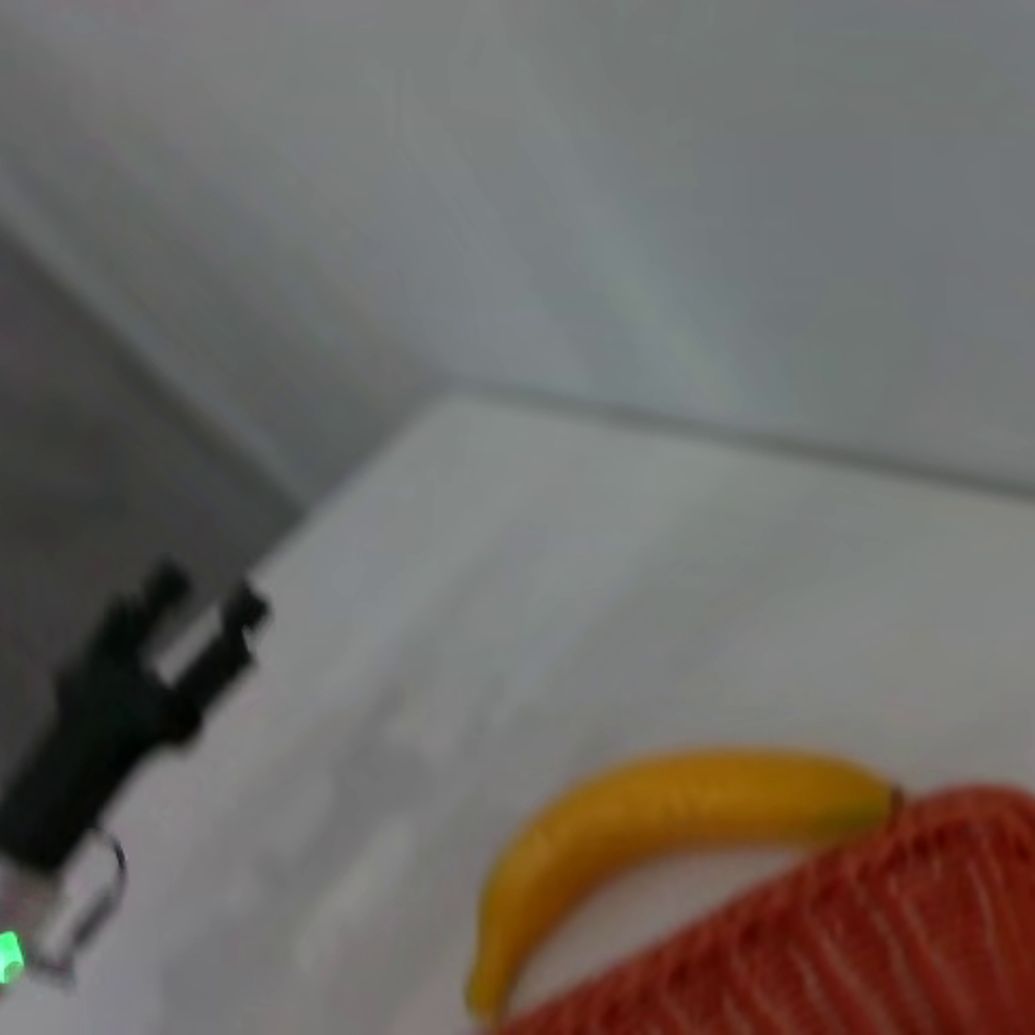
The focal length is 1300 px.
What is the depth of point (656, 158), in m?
0.539
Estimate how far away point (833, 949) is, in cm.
39.4
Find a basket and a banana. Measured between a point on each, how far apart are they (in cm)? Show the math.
Basket: pixel (936, 930), depth ≈ 39.1 cm
Banana: pixel (656, 809), depth ≈ 52.0 cm
Gap in the image plane ≈ 8.5 cm
Depth gap = 52.0 - 39.1 = 12.9 cm
Distance = sqrt(gap in the image plane^2 + depth gap^2) = sqrt(8.5^2 + 12.9^2) = 15.4 cm
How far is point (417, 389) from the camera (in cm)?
93.4
